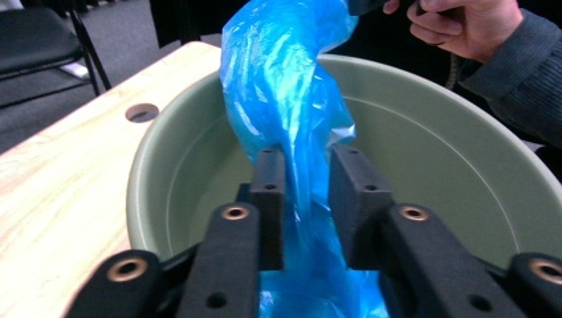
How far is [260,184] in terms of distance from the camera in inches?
3.14

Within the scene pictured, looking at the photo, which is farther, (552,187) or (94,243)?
(94,243)

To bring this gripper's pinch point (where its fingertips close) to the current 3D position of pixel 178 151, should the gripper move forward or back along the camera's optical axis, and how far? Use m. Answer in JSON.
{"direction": "forward", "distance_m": 0.052}

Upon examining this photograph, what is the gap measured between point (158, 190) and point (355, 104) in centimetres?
16.6

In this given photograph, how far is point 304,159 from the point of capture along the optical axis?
0.369 ft

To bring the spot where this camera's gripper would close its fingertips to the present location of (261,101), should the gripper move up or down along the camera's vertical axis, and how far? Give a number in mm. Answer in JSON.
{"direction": "up", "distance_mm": 34}

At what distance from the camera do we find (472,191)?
0.19 m

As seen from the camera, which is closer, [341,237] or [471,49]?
[341,237]

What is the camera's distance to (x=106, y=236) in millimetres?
309

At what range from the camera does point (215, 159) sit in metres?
0.20

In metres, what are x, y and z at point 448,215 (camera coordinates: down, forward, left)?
(0.041, 0.206, -0.122)

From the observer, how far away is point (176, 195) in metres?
0.16

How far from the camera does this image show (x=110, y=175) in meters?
0.36

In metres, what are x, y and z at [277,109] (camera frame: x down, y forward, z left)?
(-0.021, 0.124, 0.001)

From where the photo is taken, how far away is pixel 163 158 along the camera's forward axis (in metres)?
0.15

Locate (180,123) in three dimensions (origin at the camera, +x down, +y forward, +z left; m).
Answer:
(-0.020, 0.165, 0.057)

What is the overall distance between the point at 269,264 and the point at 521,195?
0.545 feet

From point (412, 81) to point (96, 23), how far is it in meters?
2.33

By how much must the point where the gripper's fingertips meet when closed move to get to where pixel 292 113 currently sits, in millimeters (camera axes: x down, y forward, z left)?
(-26, 10, 5)

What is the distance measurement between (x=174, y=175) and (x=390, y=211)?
0.12 meters

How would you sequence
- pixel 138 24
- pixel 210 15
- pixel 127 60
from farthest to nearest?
pixel 138 24
pixel 127 60
pixel 210 15

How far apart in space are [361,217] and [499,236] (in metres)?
0.15

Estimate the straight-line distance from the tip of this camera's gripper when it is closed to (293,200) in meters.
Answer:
0.01

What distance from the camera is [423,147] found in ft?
0.73

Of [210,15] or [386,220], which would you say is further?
[210,15]

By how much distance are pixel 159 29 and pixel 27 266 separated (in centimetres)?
137.6

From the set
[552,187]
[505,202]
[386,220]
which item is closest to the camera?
[386,220]
